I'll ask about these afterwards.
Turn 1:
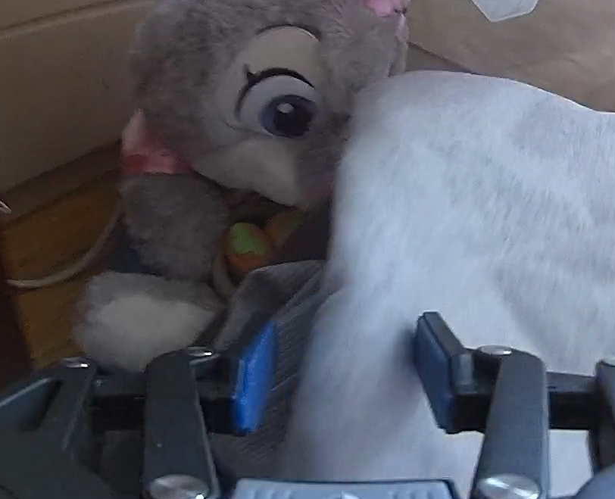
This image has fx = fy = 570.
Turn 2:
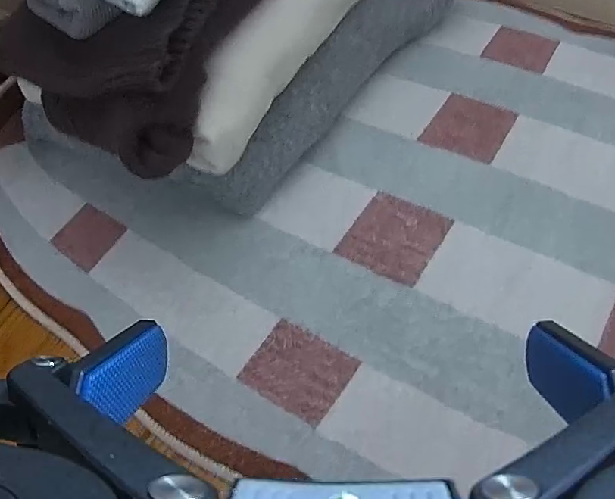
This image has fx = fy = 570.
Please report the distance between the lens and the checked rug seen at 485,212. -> That's 42.9 centimetres.
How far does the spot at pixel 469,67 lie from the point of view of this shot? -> Somewhere near 53.2 centimetres.
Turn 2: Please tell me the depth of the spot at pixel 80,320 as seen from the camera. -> It's roughly 44.0 centimetres from the lens.
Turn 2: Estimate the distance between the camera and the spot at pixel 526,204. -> Maybe 42.6 centimetres.
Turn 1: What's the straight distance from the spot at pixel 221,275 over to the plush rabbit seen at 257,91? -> Somewhere around 14.5 centimetres.
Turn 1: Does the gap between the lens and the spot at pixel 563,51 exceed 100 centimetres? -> Nope.
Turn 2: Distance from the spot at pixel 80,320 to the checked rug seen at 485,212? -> About 34.0 centimetres apart.
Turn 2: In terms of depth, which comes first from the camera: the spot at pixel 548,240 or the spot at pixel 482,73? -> the spot at pixel 548,240
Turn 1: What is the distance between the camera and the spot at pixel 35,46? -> About 42.2 centimetres.
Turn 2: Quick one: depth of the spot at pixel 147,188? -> It's roughly 51.2 centimetres from the lens.
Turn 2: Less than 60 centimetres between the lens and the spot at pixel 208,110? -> Yep.
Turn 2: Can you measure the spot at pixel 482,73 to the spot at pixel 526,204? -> About 17.2 centimetres.
